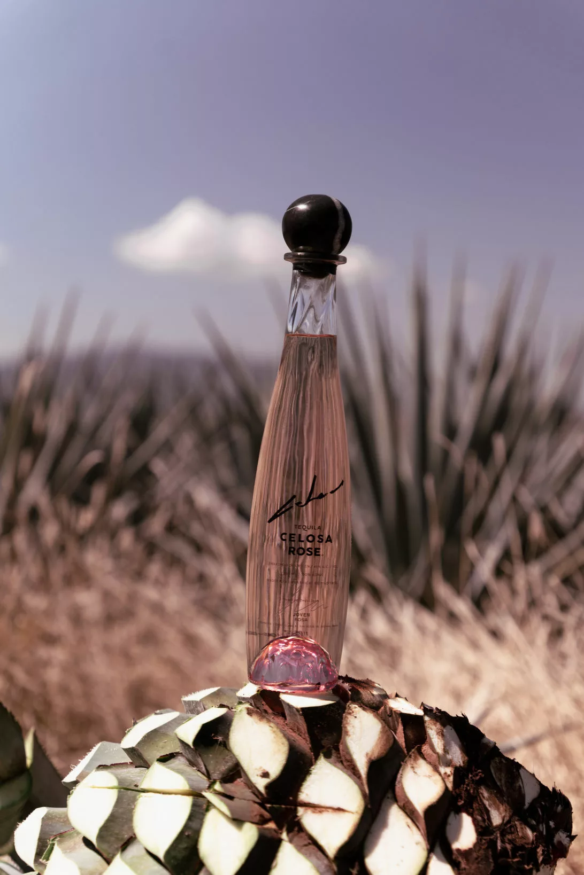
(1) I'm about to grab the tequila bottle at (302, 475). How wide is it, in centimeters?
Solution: approximately 6.6 centimeters
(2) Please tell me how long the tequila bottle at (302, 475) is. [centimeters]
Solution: approximately 35.7 centimeters
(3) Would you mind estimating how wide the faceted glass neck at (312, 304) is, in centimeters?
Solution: approximately 3.3 centimeters
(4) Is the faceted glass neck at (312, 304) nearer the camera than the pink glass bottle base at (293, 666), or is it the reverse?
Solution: the pink glass bottle base
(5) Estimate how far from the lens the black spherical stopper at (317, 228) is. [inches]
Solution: approximately 33.3 inches
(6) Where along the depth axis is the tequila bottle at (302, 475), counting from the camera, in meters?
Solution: approximately 0.887 meters
